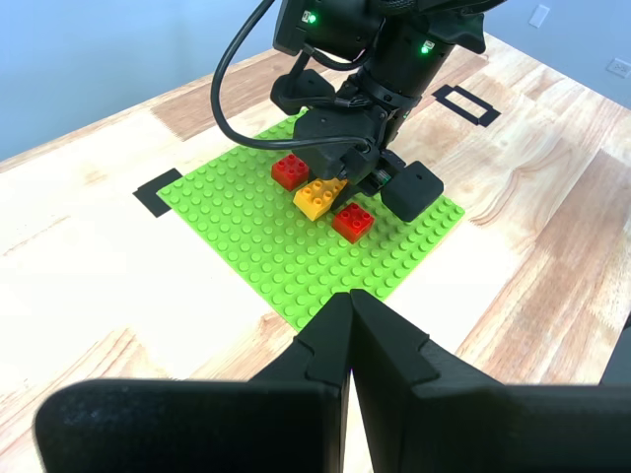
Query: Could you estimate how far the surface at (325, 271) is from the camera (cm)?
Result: Around 39.4 cm
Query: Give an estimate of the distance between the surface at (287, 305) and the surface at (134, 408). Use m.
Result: Around 0.335 m
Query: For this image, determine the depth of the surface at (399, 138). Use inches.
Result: Around 21.1 in
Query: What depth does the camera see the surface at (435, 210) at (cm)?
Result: Around 46.3 cm
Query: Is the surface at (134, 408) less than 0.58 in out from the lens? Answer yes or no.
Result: No
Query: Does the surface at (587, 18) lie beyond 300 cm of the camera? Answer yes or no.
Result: No
